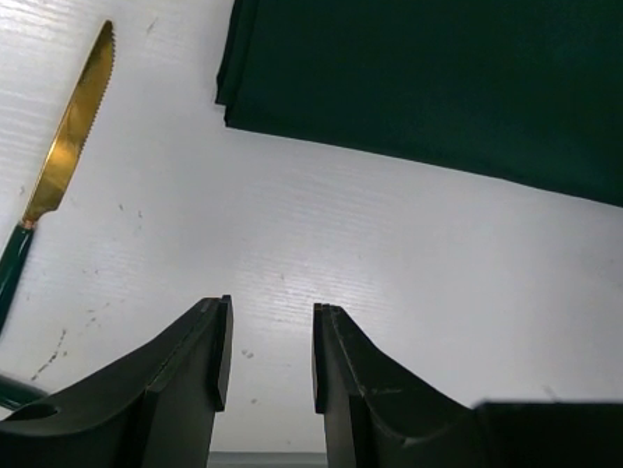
Input: Is the gold knife at (74, 127) to the gripper's left or to its right? Format: JSON
Output: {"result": "left"}
Input: Please report the distance between the fingertips and the dark green cloth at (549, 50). Use cm. Format: JSON
Output: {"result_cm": 29.3}
Input: In the approach direction, what's the distance between the fingertips and the gold knife at (74, 127) (cm)? Format: JSON
Output: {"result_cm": 14.9}
